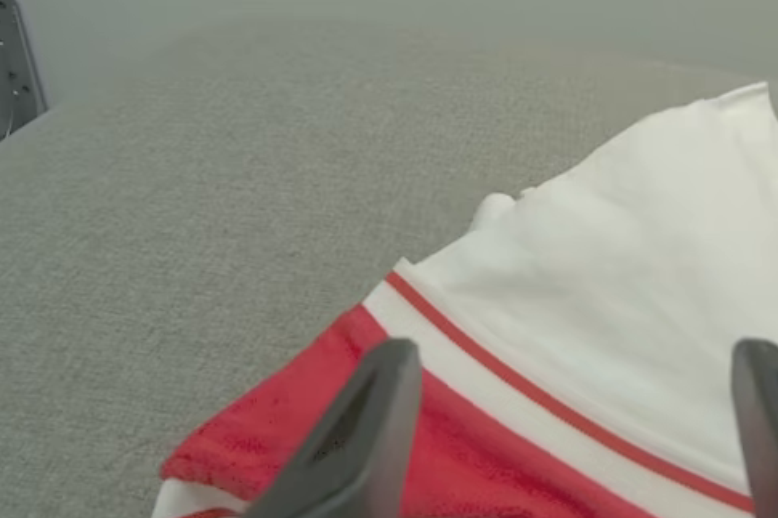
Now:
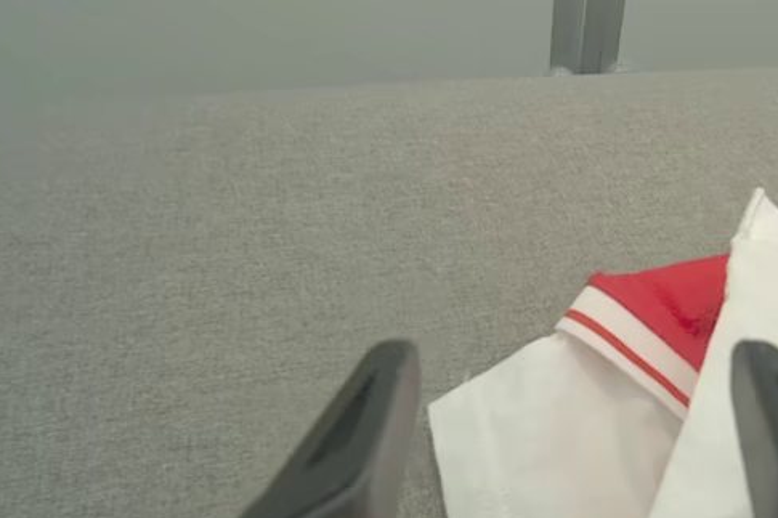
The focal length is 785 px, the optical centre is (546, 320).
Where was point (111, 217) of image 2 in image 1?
[612, 113]
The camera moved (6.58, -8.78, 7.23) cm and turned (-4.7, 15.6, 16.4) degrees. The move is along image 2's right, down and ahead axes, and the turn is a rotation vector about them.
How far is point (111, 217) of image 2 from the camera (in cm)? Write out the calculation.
Match in image 1: (612, 113)
Lens distortion: small
With the camera's turn undone = (612, 113) rotated by (4.7, -15.6, -16.4) degrees = (323, 57)
Parallax in x = 323 - 111 = 212 px
Pixels from centre = 323 - 546 = -223 px
Depth = (focal length * move right - pixels from centre * move ahead) / parallax = (785 * 6.58 - (-223) * 7.23) / 212 = (5165.3 - (-1612.29)) / 212 = 6777.59 / 212 = 32.0 cm
